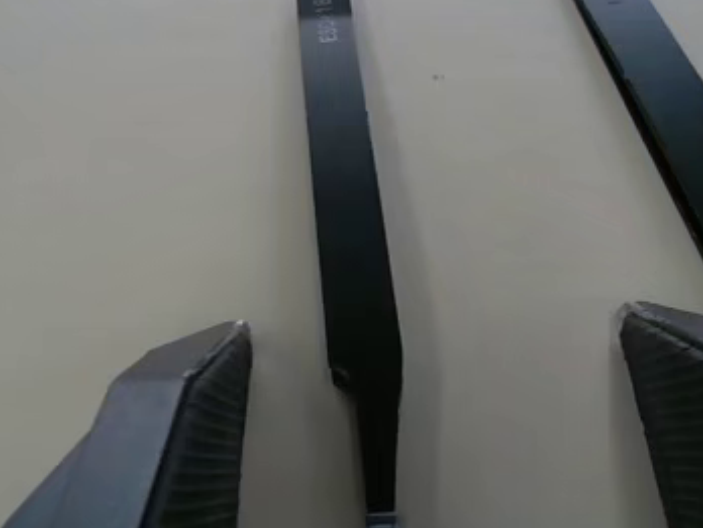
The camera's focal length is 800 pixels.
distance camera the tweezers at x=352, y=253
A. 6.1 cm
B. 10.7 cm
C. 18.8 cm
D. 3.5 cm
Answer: B
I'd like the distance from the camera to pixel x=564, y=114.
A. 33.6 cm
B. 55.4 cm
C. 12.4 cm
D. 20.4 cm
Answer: C
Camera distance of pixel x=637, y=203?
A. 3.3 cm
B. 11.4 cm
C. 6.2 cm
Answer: B
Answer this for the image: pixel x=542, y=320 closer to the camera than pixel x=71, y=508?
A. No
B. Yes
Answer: A
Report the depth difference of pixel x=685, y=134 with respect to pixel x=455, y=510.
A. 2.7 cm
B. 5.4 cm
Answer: A
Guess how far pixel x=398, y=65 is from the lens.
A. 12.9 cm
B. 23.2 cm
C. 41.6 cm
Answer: A
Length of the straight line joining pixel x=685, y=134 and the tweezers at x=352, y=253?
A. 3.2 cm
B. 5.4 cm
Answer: B
